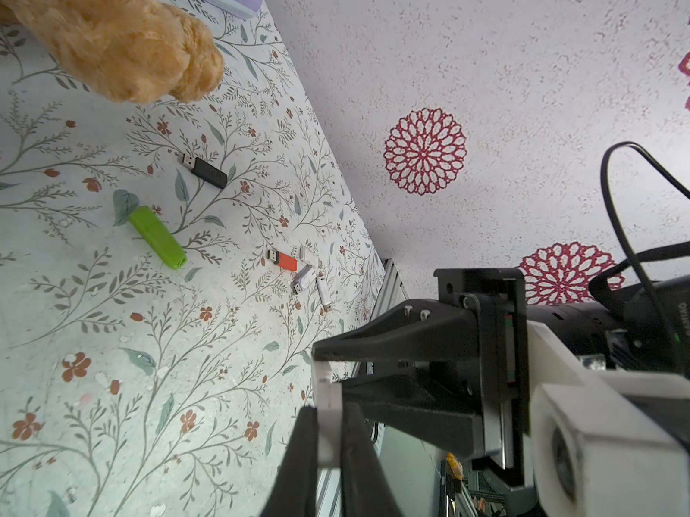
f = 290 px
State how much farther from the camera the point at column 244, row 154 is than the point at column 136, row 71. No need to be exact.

22 centimetres

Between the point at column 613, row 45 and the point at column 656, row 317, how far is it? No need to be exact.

57 centimetres

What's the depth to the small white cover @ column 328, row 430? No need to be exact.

8 centimetres

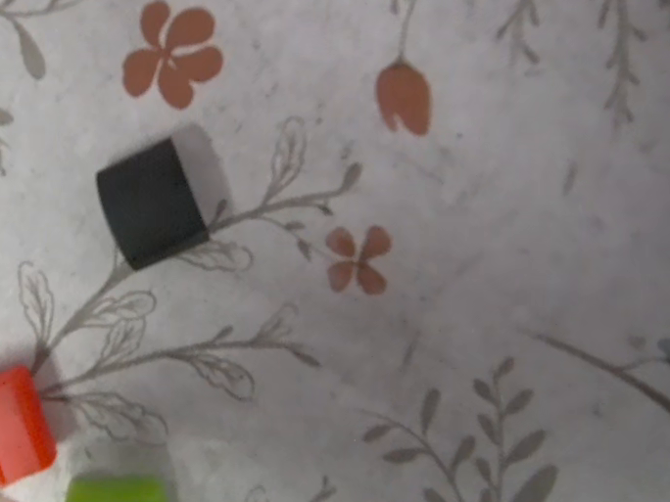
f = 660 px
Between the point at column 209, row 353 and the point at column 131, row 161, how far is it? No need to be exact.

3 centimetres

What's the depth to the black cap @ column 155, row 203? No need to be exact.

10 centimetres

